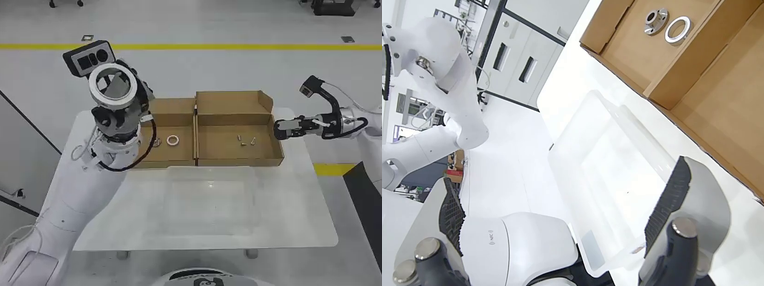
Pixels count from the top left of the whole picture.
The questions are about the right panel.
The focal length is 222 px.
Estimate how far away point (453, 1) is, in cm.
452.0
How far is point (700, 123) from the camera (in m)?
0.341
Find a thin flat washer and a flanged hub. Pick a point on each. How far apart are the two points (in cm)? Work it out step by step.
Thin flat washer: pixel (678, 28), depth: about 40.9 cm
Flanged hub: pixel (655, 22), depth: about 44.0 cm
Offset in the image plane: about 4.5 cm
Depth offset = 44.0 - 40.9 = 3.1 cm
Distance = sqrt(offset in the image plane^2 + depth offset^2) = sqrt(4.5^2 + 3.1^2) = 5.5 cm
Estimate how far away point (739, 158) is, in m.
0.286
